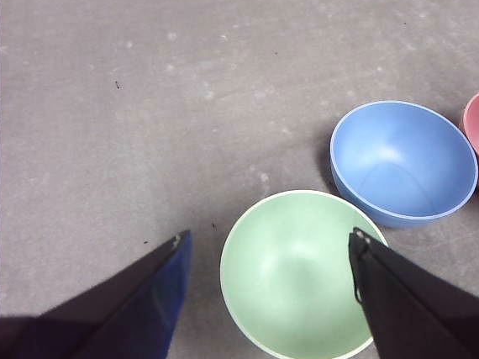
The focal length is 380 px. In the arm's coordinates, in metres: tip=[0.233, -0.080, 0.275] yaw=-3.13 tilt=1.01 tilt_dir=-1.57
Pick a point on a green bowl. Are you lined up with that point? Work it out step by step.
Green bowl: at (297, 276)
Going straight down, the gripper lands at: (269, 356)
Error right in the picture ≈ 0.030 m
Error up in the picture ≈ 0.083 m
Picture right, in the arm's axes = (cos(yaw), sin(yaw)) = (cos(-3.13), sin(-3.13)) = (-1.000, -0.012)
Picture up, in the arm's axes = (-sin(yaw), cos(yaw)) = (0.012, -1.000)
Move = error right × picture right + error up × picture up = 0.030 × (-1.000, -0.012) + 0.083 × (0.012, -1.000) = (-0.029, -0.083) m
New position = tip + move = (0.233, -0.080) + (-0.029, -0.083) = (0.204, -0.163) m
Length of the move = √((-0.029)² + (-0.083)²) = 0.088 m
Lined up (within 0.02 m)? 0.088 ≥ 0.02, so no
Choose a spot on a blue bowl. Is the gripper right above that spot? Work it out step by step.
Blue bowl: at (405, 163)
Going straight down, the gripper lands at: (269, 356)
Error right in the picture ≈ 0.166 m
Error up in the picture ≈ 0.217 m
Picture right, in the arm's axes = (cos(yaw), sin(yaw)) = (cos(-3.13), sin(-3.13)) = (-1.000, -0.012)
Picture up, in the arm's axes = (-sin(yaw), cos(yaw)) = (0.012, -1.000)
Move = error right × picture right + error up × picture up = 0.166 × (-1.000, -0.012) + 0.217 × (0.012, -1.000) = (-0.163, -0.219) m
New position = tip + move = (0.233, -0.080) + (-0.163, -0.219) = (0.070, -0.299) m
Length of the move = √((-0.163)² + (-0.219)²) = 0.273 m
Lined up (within 0.02 m)? 0.273 ≥ 0.02, so no
